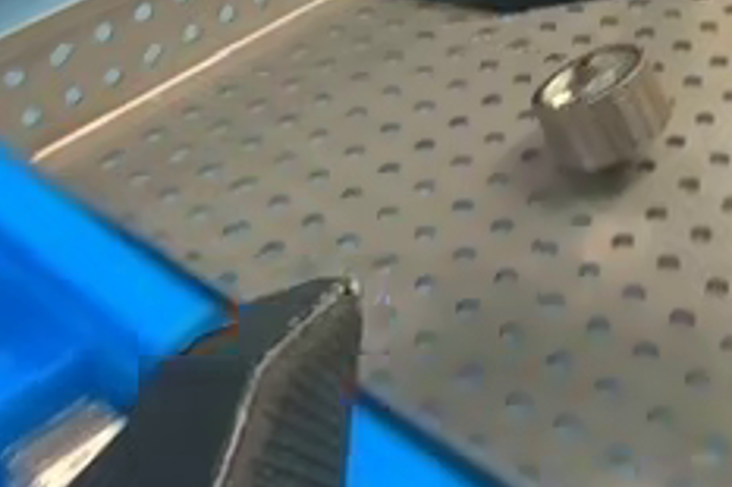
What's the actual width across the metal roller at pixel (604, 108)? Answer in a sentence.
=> The metal roller at pixel (604, 108) measures 3 centimeters across.
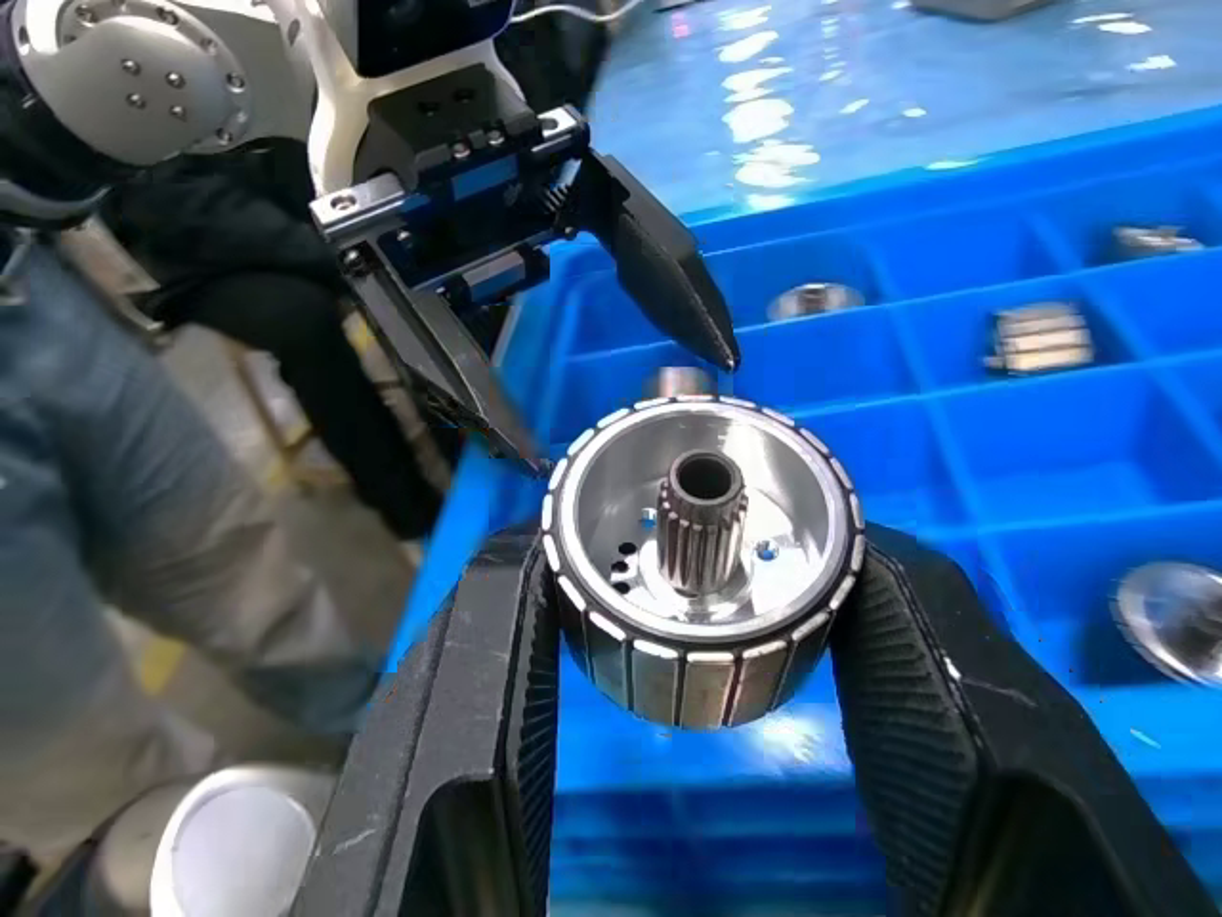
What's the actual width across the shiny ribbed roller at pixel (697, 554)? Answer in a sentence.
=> The shiny ribbed roller at pixel (697, 554) measures 3 centimeters across.
